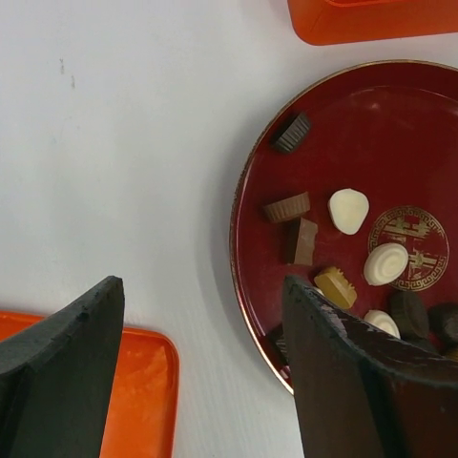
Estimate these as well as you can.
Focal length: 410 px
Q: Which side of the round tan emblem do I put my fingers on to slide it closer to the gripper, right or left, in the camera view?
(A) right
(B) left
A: A
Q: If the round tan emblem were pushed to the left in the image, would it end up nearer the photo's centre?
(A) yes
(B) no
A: A
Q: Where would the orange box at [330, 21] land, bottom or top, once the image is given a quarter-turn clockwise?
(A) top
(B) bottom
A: B
